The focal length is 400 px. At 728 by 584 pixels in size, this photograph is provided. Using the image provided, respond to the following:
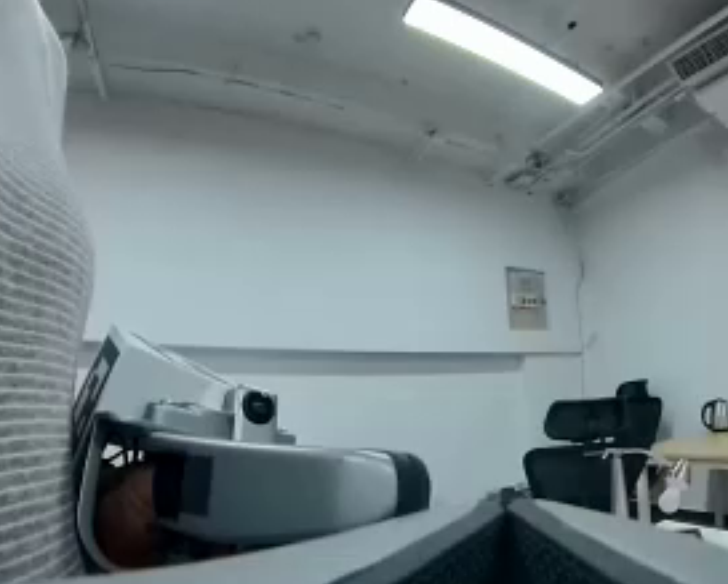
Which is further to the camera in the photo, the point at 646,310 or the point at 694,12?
the point at 646,310

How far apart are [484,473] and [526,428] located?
1.748 ft

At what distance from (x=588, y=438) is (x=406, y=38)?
8.194 feet

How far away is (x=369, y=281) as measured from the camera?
288.2 cm

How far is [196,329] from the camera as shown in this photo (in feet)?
8.27

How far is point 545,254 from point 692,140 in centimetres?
160.3

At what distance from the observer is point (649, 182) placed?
8.920ft

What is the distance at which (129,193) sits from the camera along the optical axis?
2584 mm

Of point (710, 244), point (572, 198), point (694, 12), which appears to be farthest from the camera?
point (572, 198)

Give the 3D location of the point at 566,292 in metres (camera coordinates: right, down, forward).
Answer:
(1.823, -0.013, 3.351)

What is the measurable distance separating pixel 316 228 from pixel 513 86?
68.58 inches

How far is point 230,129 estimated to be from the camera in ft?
9.37

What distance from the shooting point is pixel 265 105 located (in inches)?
111.34

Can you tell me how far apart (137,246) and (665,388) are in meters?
3.78

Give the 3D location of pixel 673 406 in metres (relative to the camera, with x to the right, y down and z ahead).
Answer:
(2.237, 0.868, 2.317)

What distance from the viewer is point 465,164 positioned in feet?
10.78

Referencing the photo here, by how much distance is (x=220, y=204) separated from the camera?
2728 mm

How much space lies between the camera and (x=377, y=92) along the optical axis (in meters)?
2.71

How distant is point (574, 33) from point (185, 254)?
285.3 cm

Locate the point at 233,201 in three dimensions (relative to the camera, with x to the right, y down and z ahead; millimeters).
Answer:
(-876, -592, 2755)

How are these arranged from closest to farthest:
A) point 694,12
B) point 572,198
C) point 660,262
1. point 694,12
2. point 660,262
3. point 572,198

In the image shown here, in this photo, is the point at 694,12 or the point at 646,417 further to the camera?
the point at 646,417
